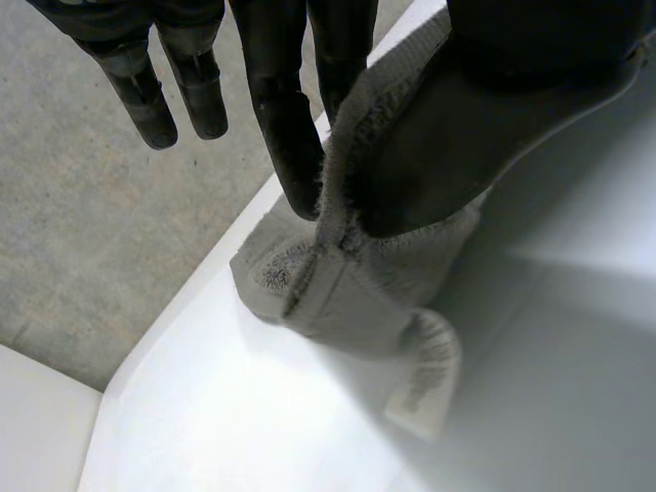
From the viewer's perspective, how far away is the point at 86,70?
0.53m

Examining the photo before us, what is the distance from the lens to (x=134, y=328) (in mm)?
612

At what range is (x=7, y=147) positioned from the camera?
1.691 ft

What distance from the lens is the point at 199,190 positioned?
0.61m

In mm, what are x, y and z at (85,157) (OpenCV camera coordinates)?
(-335, -127, 550)

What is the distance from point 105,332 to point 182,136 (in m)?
0.31

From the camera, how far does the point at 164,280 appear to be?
0.62m

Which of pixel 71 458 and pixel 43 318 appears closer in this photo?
pixel 71 458

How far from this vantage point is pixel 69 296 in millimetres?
572

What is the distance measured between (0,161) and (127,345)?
30.2 cm

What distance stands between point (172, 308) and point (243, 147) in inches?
10.49

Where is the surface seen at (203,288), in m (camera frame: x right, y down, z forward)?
(-0.167, 0.052, 0.534)

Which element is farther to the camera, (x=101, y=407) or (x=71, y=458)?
(x=101, y=407)

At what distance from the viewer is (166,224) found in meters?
0.60

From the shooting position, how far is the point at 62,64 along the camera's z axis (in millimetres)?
522

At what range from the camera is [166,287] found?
619mm

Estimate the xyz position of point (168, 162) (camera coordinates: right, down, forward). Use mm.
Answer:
(-236, -128, 591)

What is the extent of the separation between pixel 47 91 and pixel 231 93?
0.24 meters

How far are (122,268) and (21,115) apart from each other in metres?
0.23

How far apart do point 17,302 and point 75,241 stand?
112 millimetres

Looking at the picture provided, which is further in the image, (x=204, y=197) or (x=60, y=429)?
(x=204, y=197)
